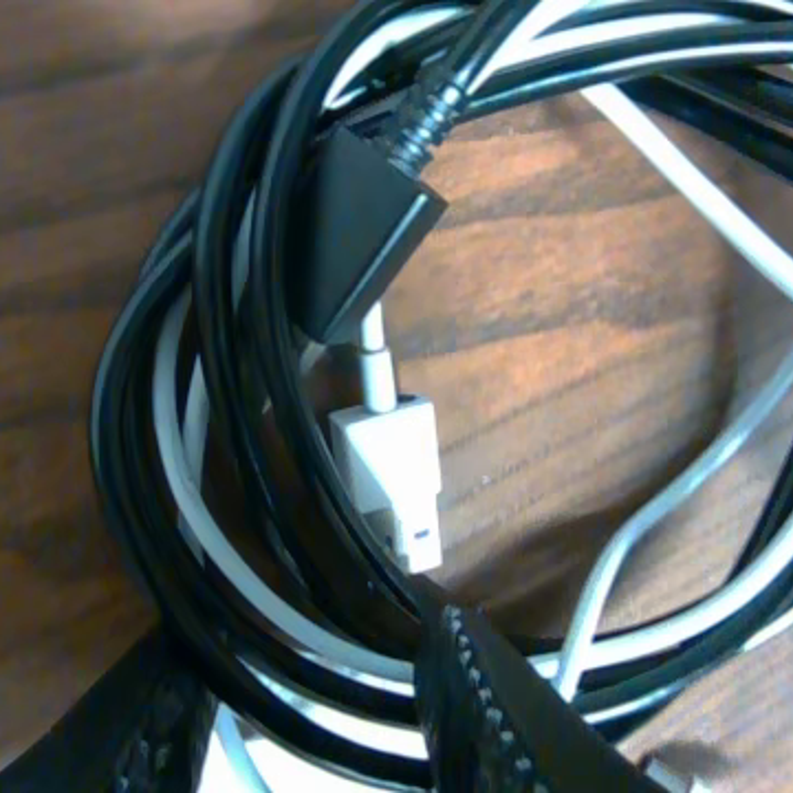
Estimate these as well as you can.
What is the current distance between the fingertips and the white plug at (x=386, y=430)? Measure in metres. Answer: That's about 0.03 metres.
